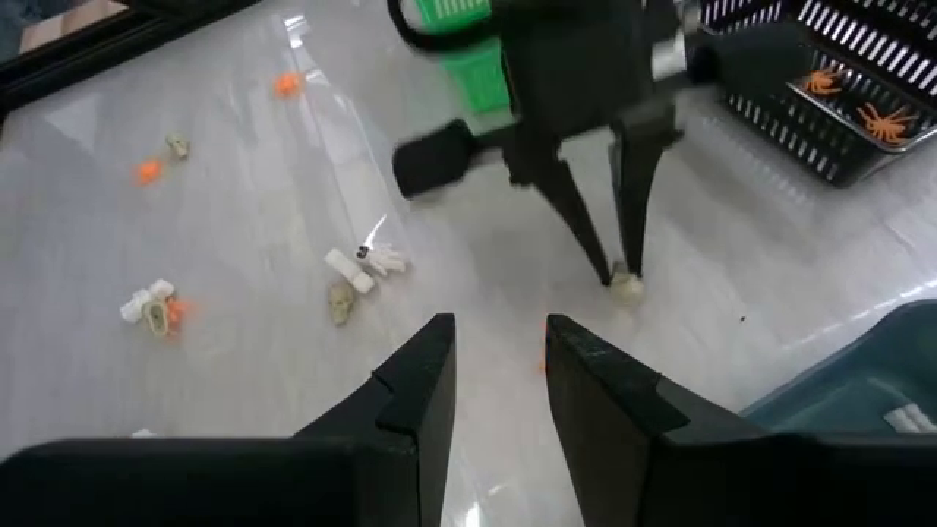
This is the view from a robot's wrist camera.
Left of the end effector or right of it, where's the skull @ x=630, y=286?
right
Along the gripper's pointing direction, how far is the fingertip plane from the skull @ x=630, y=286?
14.2 centimeters
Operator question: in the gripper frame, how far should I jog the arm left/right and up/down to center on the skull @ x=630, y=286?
right: 7.9 centimeters, down: 4.8 centimeters
